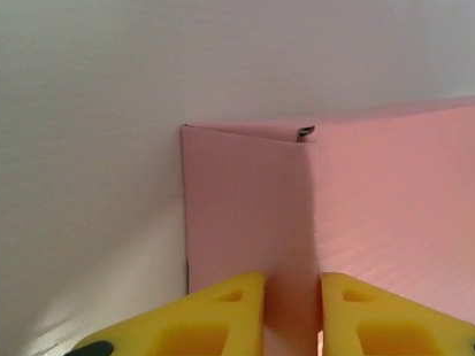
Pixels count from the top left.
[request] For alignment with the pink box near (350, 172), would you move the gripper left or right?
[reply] Right for the pink box near (350, 172).
